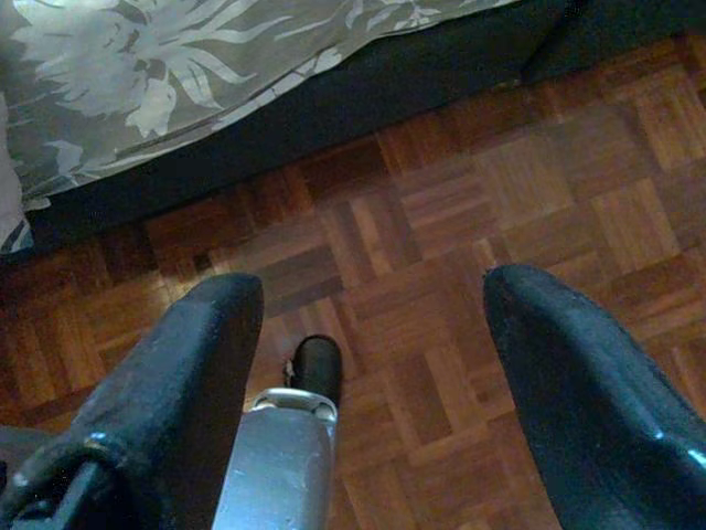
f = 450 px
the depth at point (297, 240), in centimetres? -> 68.9
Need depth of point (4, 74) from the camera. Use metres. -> 0.308
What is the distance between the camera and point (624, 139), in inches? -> 28.2
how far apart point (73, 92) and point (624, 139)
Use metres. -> 0.768
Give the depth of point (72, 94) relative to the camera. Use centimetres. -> 35.1
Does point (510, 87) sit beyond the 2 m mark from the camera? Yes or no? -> no
